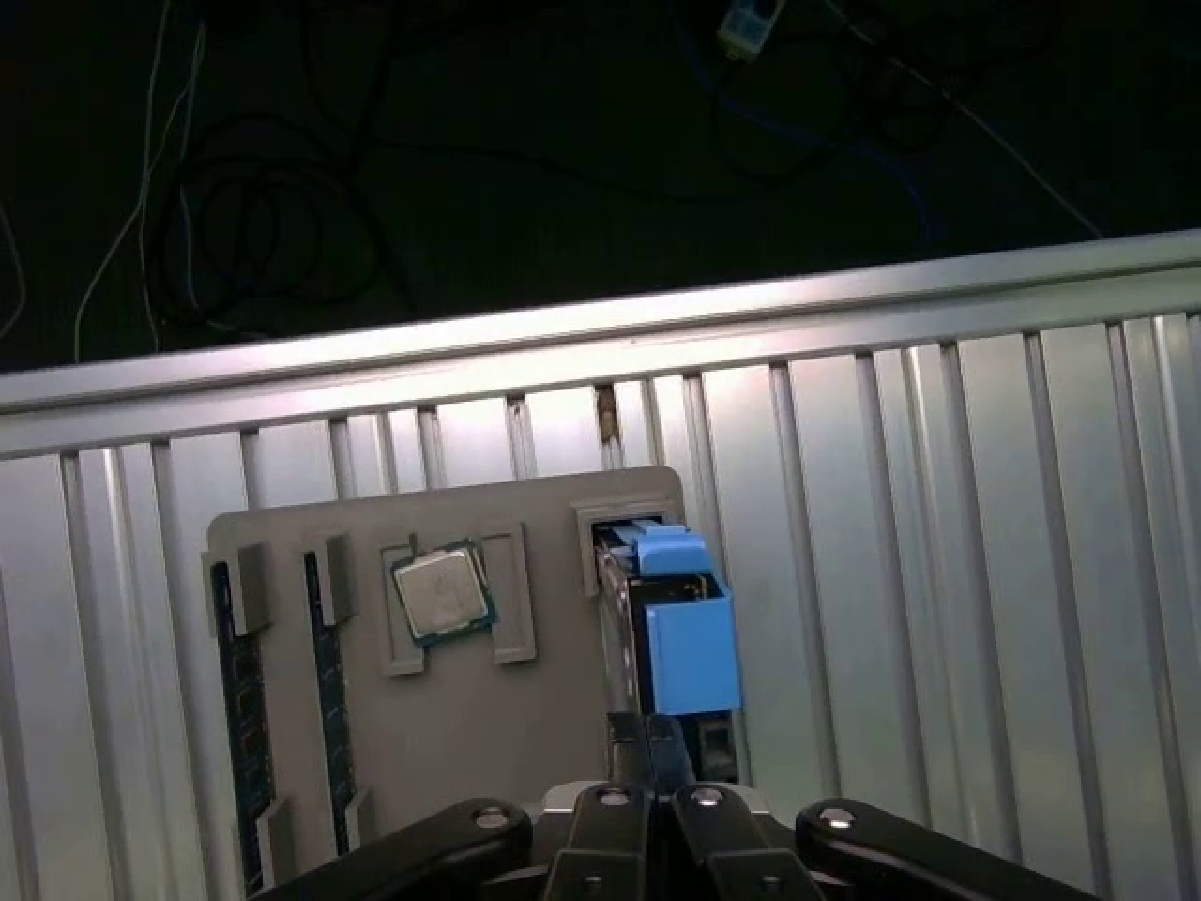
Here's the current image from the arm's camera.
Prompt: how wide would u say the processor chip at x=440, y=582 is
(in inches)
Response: ~1.4 inches

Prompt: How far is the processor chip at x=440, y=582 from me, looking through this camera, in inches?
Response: ~12.2 inches

